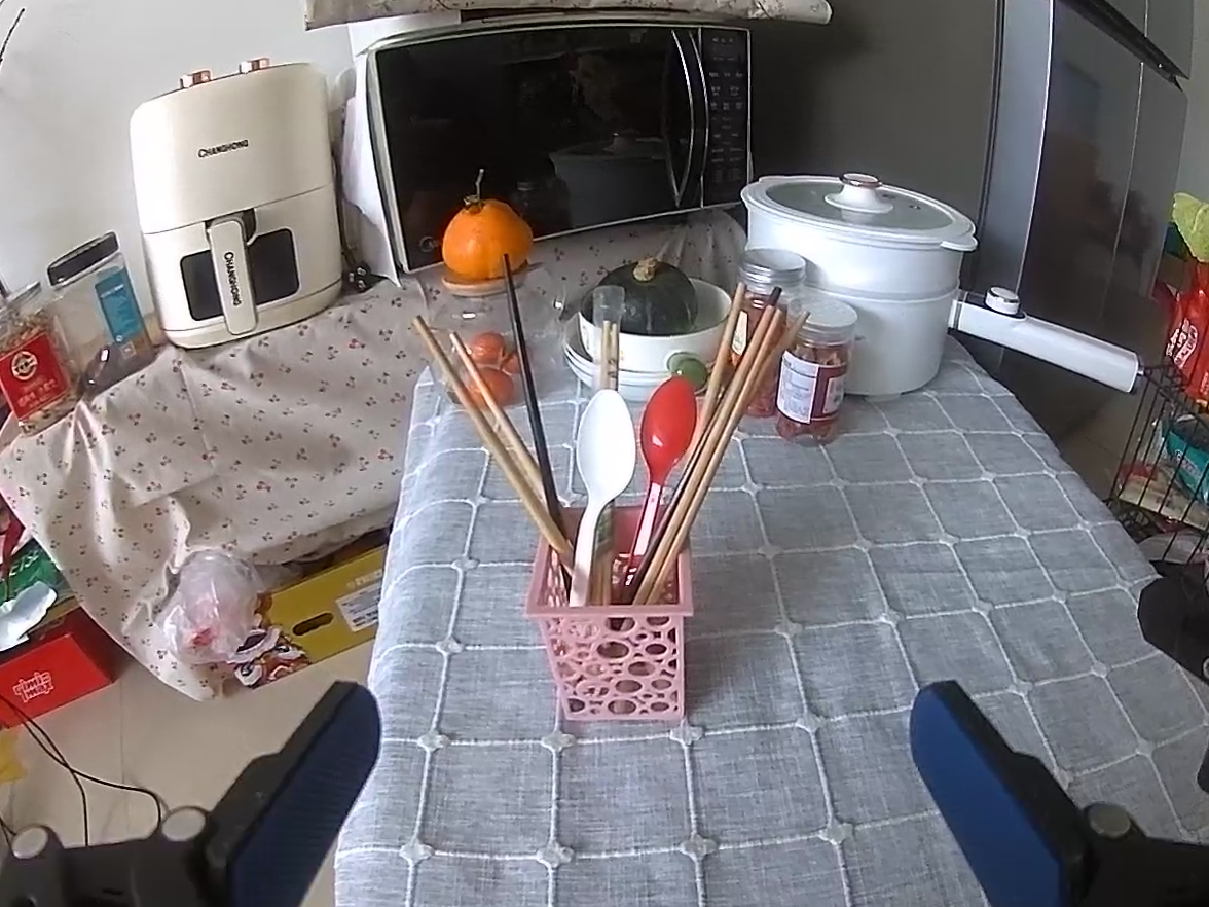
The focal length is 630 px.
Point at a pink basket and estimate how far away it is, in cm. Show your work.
Position in the image: (616, 658)
Edge pixels: (541, 629), (685, 639)
Size in the image = √((685 − 541)² + (639 − 629)²) = 144 px
Physical size ≈ 6.8 cm
Distance = focal length × physical size ÷ size in the image = 630 × 6.8 ÷ 144 = 29.8 cm
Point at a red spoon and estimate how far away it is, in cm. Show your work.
Position in the image: (672, 407)
Edge pixels: (631, 570), (679, 377)
Size in the image = √((679 − 631)² + (570 − 377)²) = 199 px
Physical size ≈ 10.0 cm
Distance = focal length × physical size ÷ size in the image = 630 × 10.0 ÷ 199 = 31.7 cm
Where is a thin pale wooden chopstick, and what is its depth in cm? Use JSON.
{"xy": [558, 537], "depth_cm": 31.5}
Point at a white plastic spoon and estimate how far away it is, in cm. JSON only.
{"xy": [605, 426], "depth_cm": 30.6}
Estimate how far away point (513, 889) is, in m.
0.264
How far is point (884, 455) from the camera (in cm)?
52.4
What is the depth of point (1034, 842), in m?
0.063
